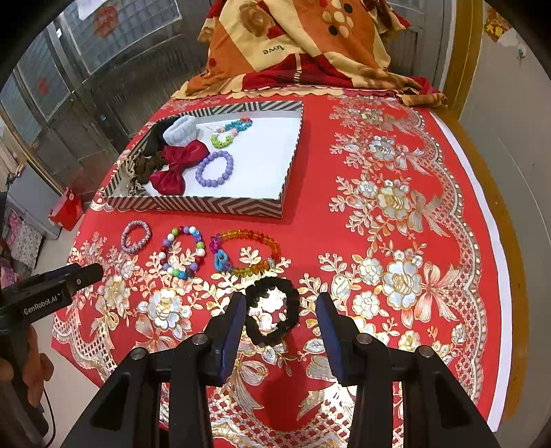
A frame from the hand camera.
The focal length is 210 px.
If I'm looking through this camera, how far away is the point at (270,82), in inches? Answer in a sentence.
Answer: The distance between the lens and the point at (270,82) is 16.3 in.
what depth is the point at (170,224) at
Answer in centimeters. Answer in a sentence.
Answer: The point at (170,224) appears at a camera distance of 26.6 cm.
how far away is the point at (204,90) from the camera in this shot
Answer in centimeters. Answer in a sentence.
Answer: The camera sees the point at (204,90) at a depth of 45.9 cm.
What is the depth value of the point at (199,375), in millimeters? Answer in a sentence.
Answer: From the lens, the point at (199,375) is about 60 mm away.
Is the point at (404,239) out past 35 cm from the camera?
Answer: Nope.
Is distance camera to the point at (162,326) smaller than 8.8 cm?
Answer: Nope.
